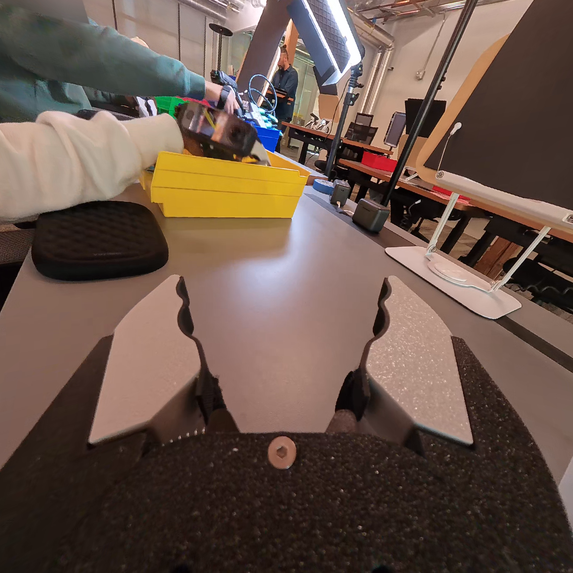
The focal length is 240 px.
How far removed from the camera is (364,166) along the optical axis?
83.15 inches

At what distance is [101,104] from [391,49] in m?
6.126

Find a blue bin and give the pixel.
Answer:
[266, 139]

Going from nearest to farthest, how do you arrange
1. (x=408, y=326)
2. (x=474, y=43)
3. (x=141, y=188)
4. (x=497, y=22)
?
(x=408, y=326) → (x=141, y=188) → (x=497, y=22) → (x=474, y=43)

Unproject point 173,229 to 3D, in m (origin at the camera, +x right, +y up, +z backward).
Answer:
(-0.176, 0.089, -0.375)

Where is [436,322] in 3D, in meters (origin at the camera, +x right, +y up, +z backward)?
(0.057, -0.014, -0.091)

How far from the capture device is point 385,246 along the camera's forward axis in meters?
0.536

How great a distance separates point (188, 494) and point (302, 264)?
1.139 feet

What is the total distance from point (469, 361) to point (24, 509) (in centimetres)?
11.2

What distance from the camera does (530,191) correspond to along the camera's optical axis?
0.345 m

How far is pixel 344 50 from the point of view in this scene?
73.8 cm

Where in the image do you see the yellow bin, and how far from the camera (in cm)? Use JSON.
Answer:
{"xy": [223, 192], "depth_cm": 41.9}

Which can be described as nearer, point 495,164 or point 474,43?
point 495,164

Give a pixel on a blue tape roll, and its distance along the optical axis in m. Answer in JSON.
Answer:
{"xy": [322, 185], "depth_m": 0.818}

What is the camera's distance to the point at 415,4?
147.18 inches

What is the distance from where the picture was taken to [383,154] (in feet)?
8.437

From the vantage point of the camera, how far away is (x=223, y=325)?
0.239 meters

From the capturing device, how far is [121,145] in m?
0.316

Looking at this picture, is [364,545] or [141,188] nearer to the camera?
[364,545]

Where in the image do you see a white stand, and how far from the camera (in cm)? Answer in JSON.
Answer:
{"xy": [449, 279], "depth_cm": 45.1}

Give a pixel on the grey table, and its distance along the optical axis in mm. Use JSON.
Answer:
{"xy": [279, 263], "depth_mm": 366}

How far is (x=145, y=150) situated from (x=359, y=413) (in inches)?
16.36
